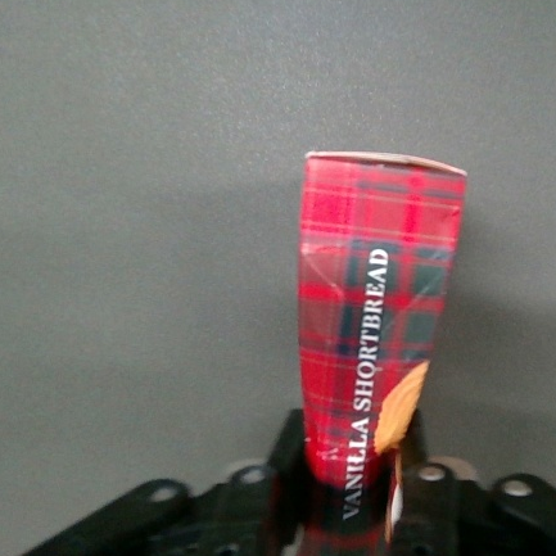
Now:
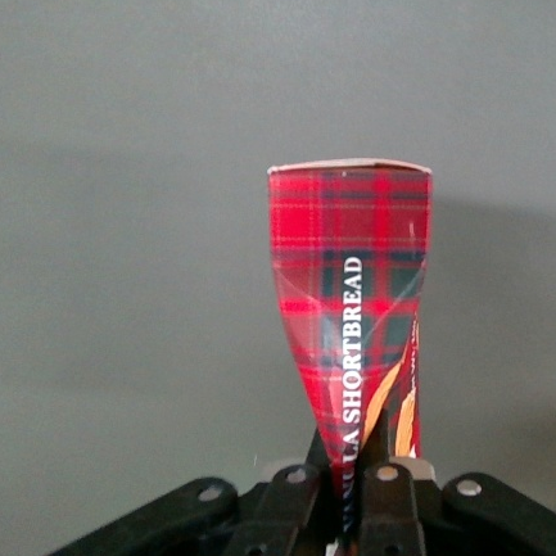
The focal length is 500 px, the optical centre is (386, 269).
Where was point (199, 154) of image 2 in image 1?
[91, 376]
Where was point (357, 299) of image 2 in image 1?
moved
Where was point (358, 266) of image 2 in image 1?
moved
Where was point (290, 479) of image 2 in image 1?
on the gripper
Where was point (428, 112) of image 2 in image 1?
[522, 300]
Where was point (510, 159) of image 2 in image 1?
out of view
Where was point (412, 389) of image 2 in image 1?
moved
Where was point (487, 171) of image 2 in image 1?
out of view
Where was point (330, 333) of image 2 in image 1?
moved
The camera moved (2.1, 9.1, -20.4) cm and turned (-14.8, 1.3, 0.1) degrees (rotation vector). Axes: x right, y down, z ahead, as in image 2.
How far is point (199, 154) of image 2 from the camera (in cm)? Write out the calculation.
Match in image 1: (91, 376)
Lens distortion: small
With the camera's turn undone = (91, 376) rotated by (14.8, -1.3, -0.1) degrees = (82, 246)
Parallax in x = 82 - 199 = -117 px
Pixels from centre = 82 - 386 = -304 px
Depth = (focal length * move right - pixels from centre * move ahead) / parallax = (500 * 2.1 - (-304) * (-20.4)) / (-117) = (1050 - 6201.6) / (-117) = -5151.6 / (-117) = 44.0 cm
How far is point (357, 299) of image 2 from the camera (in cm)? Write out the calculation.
Match in image 1: it moved, so can't triangulate
Depth by eye ≈ 14.1 cm
